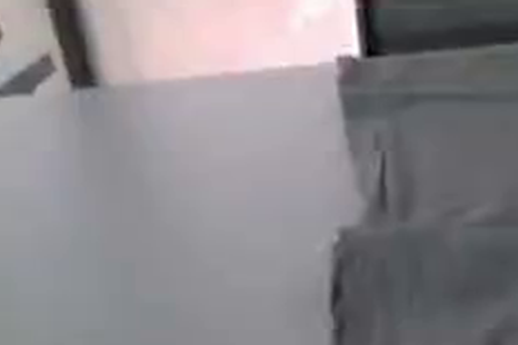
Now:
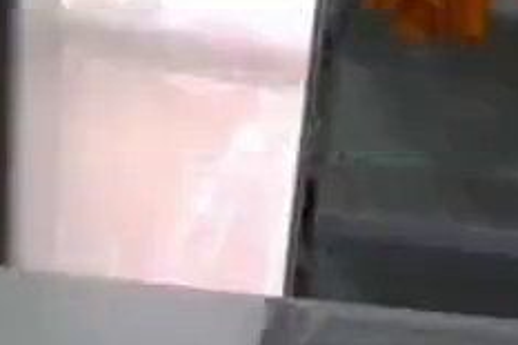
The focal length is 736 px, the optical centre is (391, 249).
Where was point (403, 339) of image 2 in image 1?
[470, 65]
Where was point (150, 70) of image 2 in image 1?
out of view
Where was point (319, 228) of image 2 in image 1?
[384, 28]
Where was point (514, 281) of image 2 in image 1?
out of view
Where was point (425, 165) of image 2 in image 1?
out of view
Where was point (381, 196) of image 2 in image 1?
out of view
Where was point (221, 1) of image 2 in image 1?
out of view
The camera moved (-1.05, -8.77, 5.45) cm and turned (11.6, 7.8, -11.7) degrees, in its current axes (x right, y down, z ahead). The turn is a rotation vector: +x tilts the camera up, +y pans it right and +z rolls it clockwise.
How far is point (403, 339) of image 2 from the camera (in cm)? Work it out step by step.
Same point in image 1: (470, 65)
Lens distortion: small
Corrected for the turn = (470, 65) rotated by (-11.6, -7.8, 11.7) degrees = (389, 227)
Parallax in y = 227 − 339 = -112 px
Pixels from centre = 227 − 249 = -22 px
Depth = (focal length × move down − pixels from centre × move ahead) ÷ parallax = (736 × (-8.77) − (-22) × 5.45) ÷ (-112) = (-6454.72 − (-119.9)) ÷ (-112) = -6334.82 ÷ (-112) = 56.6 cm
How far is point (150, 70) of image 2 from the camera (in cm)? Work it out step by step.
Same point in image 1: out of view, so can't triangulate
Depth by eye ≈ 163.6 cm
